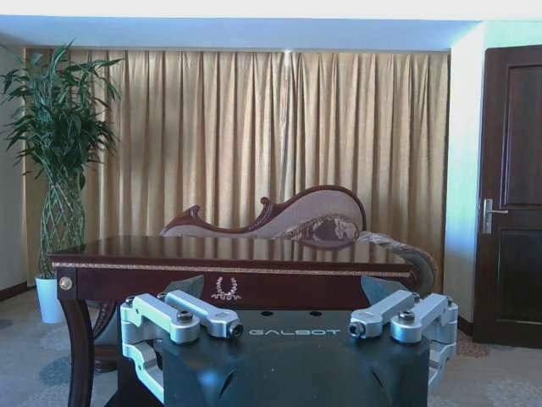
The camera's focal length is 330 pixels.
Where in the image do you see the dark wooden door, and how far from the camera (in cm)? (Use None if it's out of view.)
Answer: (510,195), 223 centimetres
